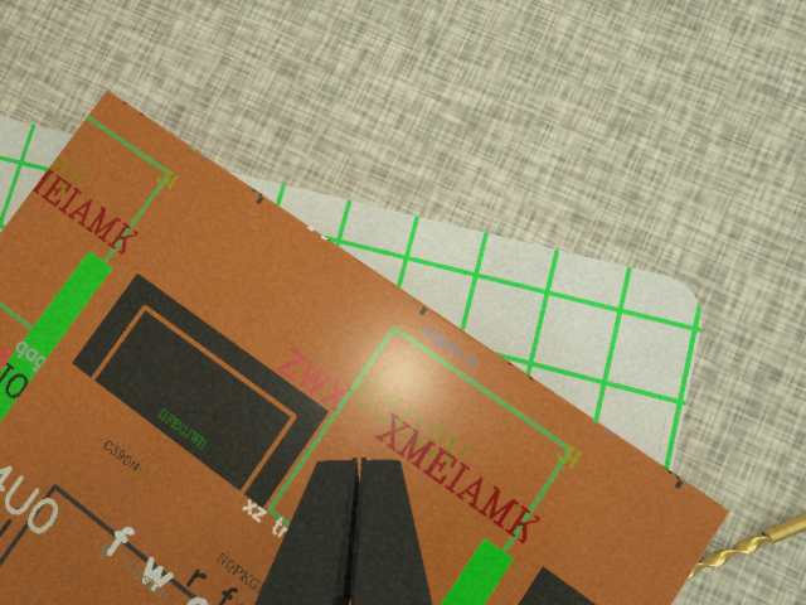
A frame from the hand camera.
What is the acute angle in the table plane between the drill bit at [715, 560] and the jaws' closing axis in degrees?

22

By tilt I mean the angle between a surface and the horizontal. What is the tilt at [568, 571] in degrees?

0

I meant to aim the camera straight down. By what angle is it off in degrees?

7

